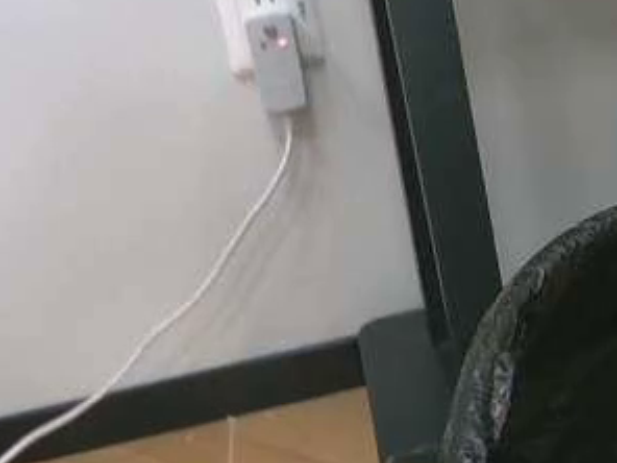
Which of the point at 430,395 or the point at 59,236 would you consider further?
the point at 59,236

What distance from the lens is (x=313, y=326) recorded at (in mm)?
877

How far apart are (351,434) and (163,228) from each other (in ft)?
0.91

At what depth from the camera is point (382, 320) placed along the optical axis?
838 millimetres

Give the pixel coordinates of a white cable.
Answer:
[146,343]

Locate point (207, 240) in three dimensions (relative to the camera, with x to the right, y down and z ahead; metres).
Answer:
(-0.098, 0.011, 0.841)

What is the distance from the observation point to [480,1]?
78.2 centimetres

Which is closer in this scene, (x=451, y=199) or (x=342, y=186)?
(x=451, y=199)

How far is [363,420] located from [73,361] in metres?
0.30

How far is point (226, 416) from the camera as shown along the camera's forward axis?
894 millimetres

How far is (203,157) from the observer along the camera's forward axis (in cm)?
81.4

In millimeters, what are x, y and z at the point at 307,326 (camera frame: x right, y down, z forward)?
(1, 102, 876)

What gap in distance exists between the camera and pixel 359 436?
0.80m

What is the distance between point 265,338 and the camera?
0.88 meters

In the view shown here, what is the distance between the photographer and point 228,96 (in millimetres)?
797

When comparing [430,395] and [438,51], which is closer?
[438,51]

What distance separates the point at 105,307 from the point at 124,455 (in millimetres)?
157

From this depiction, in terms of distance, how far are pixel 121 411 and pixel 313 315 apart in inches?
8.90
